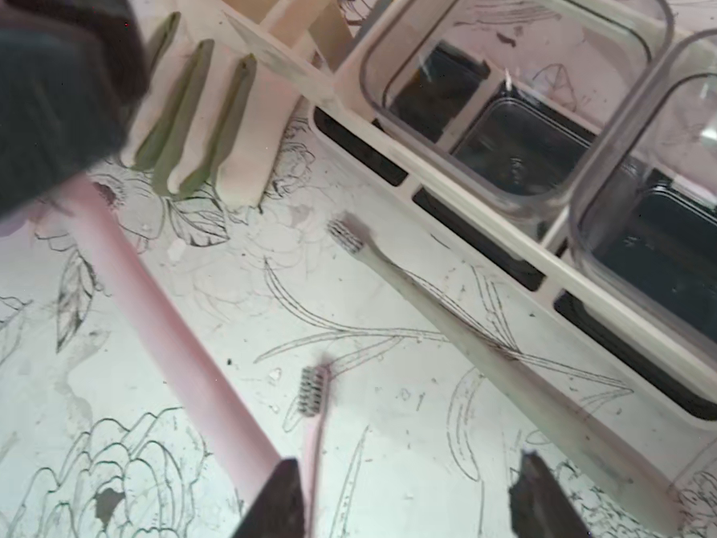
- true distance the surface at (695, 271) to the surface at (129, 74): 219 mm
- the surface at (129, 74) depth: 74 mm
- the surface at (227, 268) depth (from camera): 293 mm
